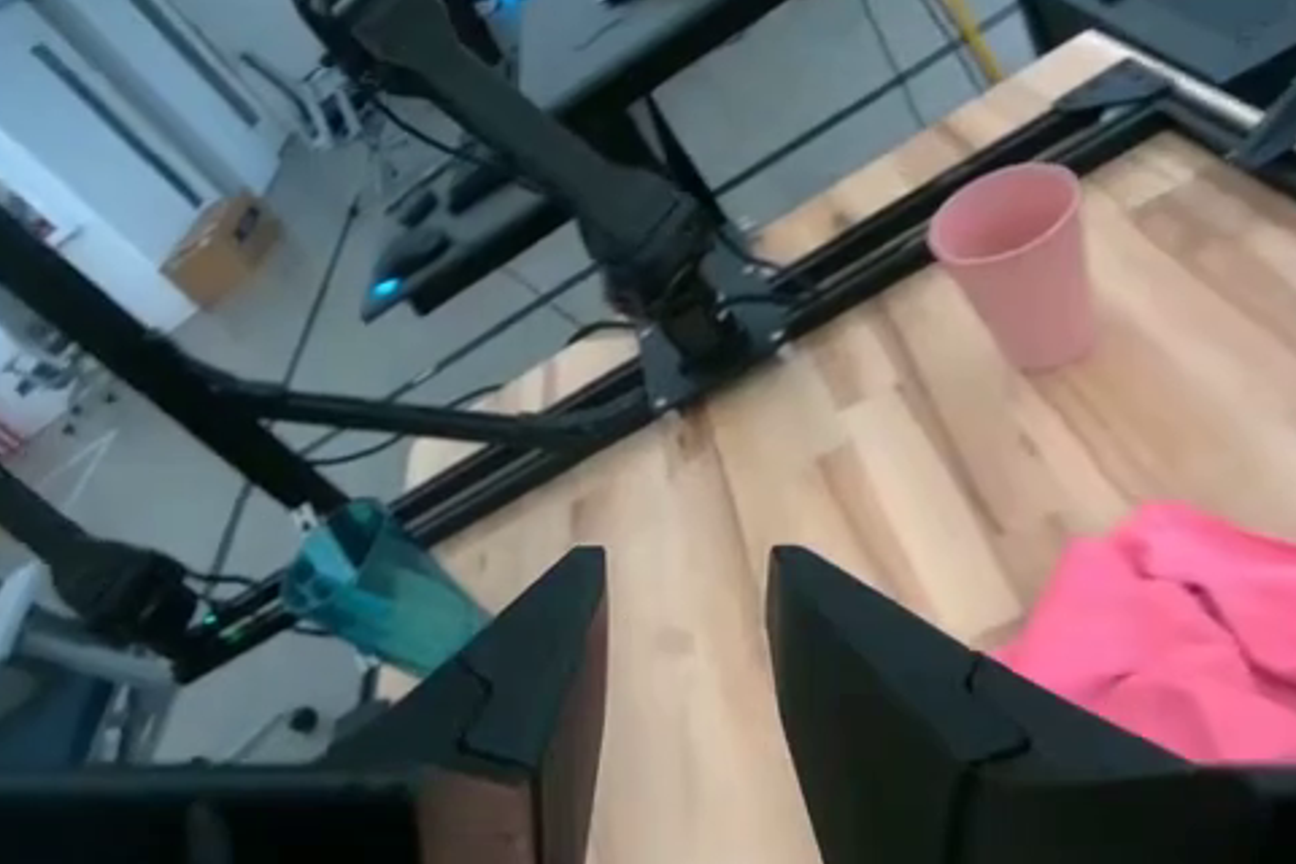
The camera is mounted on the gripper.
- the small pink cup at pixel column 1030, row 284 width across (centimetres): 7.0
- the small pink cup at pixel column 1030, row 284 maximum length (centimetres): 12.1
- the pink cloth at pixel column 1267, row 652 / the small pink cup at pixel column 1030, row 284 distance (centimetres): 22.0
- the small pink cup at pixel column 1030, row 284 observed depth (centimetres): 49.0
